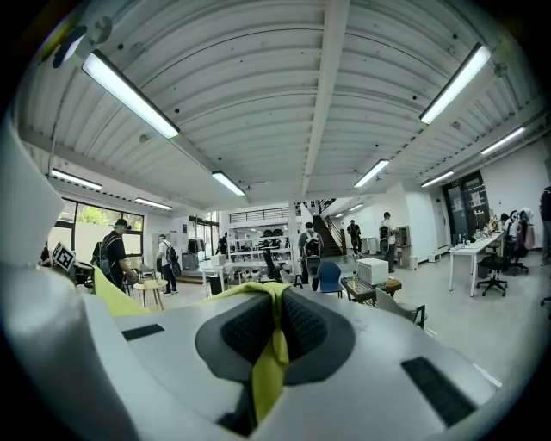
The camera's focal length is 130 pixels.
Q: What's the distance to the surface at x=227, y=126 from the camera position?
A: It's 1.59 m away.
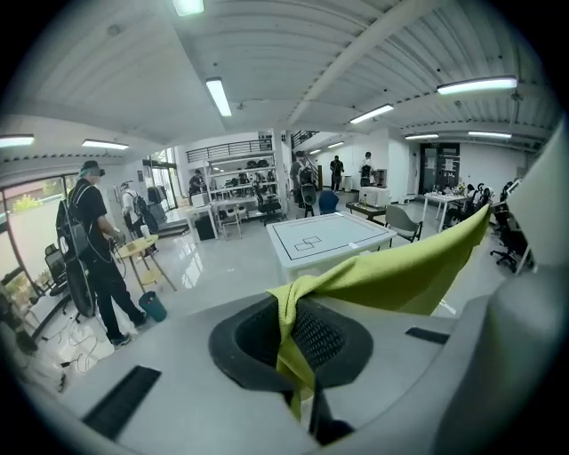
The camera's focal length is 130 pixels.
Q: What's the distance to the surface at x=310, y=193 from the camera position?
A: It's 2.72 m away.
